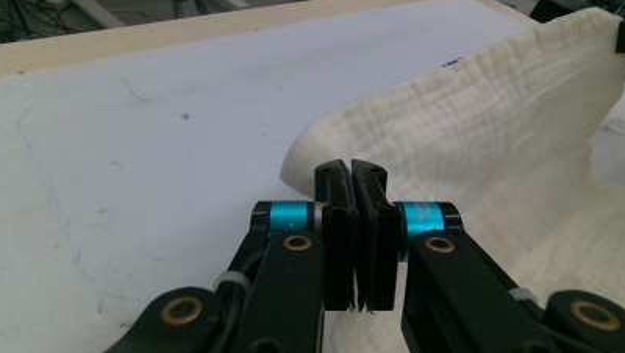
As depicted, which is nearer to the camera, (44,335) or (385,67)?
(44,335)

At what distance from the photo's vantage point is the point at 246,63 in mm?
305

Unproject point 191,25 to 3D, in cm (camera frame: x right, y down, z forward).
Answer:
(-12.1, -15.1, 33.8)

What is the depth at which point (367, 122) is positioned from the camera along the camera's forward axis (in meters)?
0.167

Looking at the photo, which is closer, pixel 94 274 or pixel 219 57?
pixel 94 274

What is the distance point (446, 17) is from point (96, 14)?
128.6 centimetres

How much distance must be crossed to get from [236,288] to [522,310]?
0.166 feet

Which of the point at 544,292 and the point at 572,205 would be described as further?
the point at 572,205

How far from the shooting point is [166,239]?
0.183 m

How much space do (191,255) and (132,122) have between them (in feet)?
0.372

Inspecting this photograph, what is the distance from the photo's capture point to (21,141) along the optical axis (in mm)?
207

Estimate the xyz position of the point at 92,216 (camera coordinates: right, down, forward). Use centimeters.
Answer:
(-11.9, 2.2, 18.4)

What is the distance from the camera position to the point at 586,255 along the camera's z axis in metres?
0.229

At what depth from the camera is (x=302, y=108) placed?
0.906ft

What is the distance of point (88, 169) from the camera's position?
0.665 ft

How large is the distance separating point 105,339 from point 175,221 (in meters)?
0.065

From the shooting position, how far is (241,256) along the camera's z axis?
7.7cm
